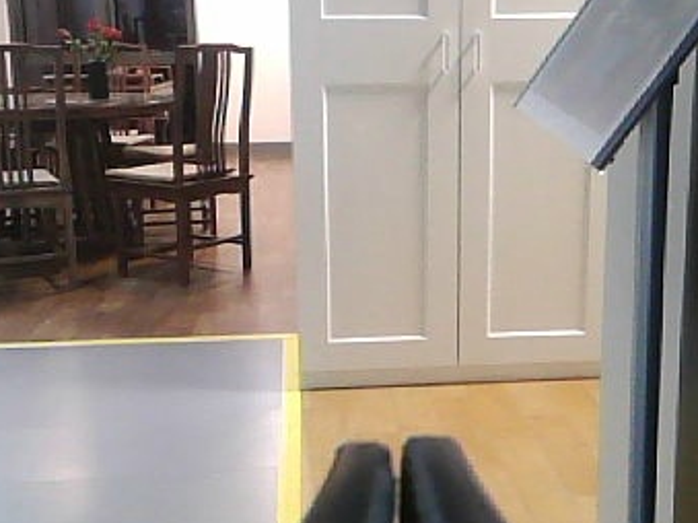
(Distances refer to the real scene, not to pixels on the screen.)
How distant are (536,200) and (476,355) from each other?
0.43m

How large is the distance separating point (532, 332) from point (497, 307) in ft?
0.38

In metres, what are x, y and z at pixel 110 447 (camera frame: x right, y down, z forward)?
(-0.589, 0.461, 2.537)

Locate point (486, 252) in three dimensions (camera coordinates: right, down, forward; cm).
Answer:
(35.2, -2.3, 259.6)

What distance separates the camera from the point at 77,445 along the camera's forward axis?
2.54 meters

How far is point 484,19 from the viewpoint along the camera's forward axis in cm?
247.7

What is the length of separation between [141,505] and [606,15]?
5.597 feet

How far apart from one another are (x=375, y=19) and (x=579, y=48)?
65.75 inches

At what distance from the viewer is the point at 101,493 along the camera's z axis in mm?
2285

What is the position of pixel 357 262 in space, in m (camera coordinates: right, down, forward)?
(0.019, 0.004, 2.605)

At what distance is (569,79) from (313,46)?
170.2 cm

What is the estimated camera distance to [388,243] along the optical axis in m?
2.60

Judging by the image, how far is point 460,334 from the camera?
103.63 inches

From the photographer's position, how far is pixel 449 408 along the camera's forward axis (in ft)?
8.19

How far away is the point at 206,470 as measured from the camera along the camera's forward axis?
238.7 centimetres

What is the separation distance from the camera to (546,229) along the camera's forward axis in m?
2.60

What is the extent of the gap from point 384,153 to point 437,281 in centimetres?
35.6

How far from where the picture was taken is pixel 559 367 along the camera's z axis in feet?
8.71
